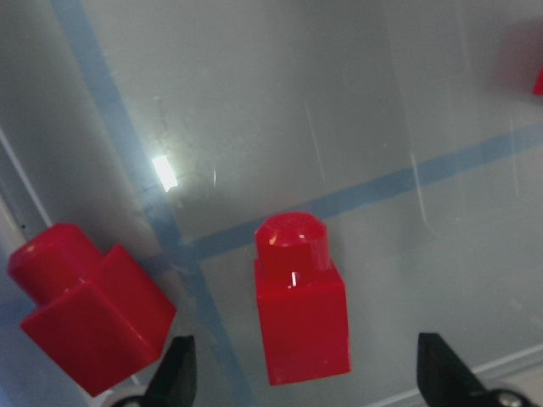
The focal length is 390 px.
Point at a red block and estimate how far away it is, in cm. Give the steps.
Location: (300, 287)
Edges: (289, 212), (312, 378)
Span in the image = sqrt((312 - 289)^2 + (378 - 212)^2) = 168 px
Actual span ≈ 6.1 cm
Distance = focal length * actual span / span in the image = 390 * 6.1 / 168 = 14.2 cm
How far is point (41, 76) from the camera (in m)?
0.143
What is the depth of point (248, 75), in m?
0.150
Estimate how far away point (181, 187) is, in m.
0.159
